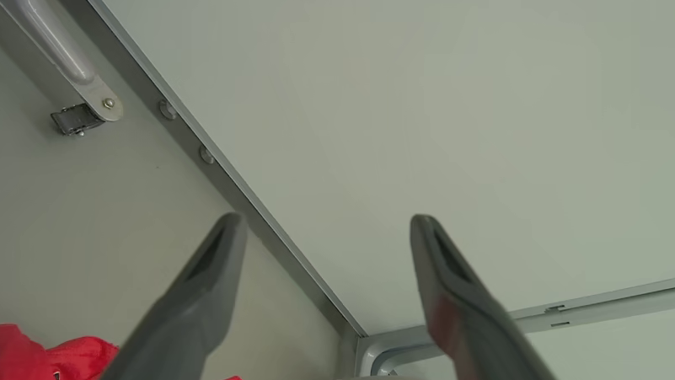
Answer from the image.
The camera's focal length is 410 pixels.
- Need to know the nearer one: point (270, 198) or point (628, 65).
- Point (628, 65)
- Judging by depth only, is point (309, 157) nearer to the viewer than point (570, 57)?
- Nope
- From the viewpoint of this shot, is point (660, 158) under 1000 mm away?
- Yep
